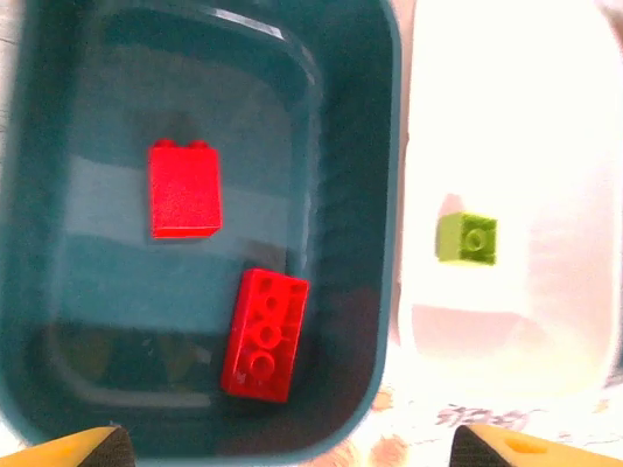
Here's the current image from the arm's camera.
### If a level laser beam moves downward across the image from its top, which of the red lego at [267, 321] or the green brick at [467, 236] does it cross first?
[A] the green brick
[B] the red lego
A

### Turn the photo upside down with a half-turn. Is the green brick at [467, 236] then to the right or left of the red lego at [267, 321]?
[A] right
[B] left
B

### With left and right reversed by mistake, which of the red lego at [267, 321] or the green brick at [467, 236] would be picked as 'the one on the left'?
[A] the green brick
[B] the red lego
A

